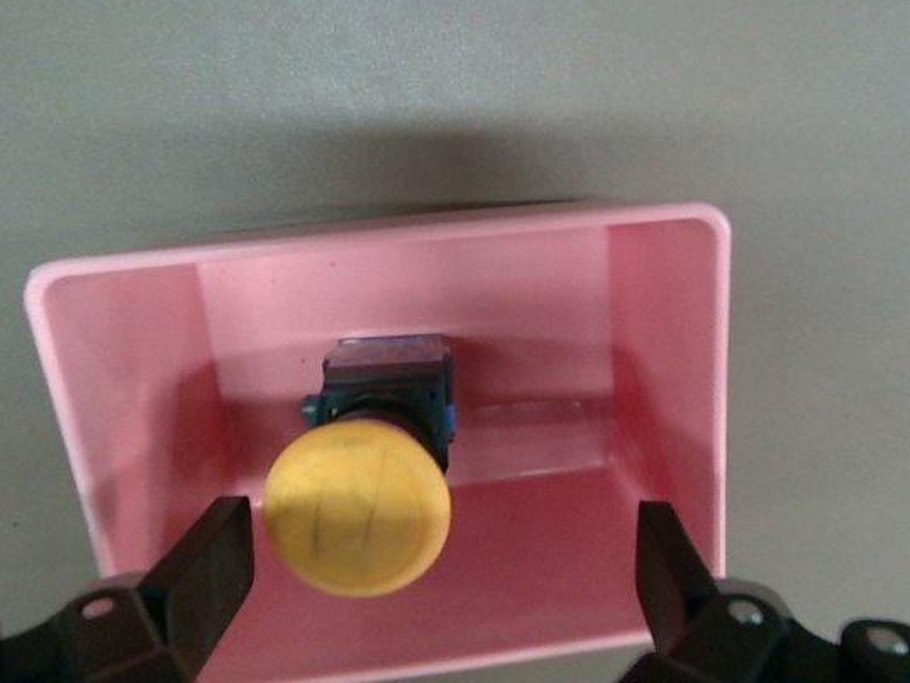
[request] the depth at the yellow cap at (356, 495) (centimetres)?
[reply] 13.2 centimetres
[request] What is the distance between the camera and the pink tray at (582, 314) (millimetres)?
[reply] 217 millimetres
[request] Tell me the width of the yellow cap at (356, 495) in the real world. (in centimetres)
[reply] 3.8 centimetres
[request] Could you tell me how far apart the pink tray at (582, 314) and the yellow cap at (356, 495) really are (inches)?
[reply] 4.2 inches
